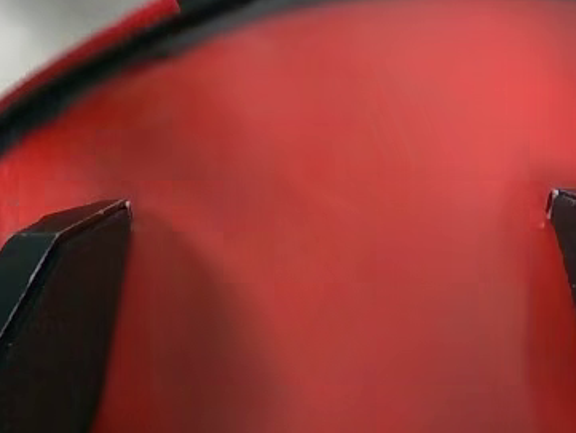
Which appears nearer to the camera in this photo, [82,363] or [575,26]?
[82,363]

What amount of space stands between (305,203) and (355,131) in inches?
0.63

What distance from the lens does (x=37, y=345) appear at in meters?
0.066

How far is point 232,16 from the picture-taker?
0.114 m

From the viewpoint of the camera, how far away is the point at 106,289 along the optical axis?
0.087m

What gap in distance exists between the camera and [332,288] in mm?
97

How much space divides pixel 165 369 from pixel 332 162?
0.139ft

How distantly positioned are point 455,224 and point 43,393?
0.212 ft

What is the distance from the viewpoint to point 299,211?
0.336ft

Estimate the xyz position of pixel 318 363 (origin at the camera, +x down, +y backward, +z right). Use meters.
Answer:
(0.021, -0.092, 0.004)

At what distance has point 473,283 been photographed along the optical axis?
0.320 feet

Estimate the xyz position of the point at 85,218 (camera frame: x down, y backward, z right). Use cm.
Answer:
(0.0, -8.4, -2.7)

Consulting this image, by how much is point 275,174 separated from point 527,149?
42 mm

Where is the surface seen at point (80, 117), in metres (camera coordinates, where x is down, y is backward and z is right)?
(-0.017, -0.104, -0.035)

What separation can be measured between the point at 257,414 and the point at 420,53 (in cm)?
6.8

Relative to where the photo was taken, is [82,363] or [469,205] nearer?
[82,363]

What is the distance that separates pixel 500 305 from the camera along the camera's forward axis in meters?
0.096

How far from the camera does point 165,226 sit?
100mm

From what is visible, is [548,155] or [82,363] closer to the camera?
[82,363]

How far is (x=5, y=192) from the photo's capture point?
0.098 metres

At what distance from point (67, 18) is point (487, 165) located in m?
0.096
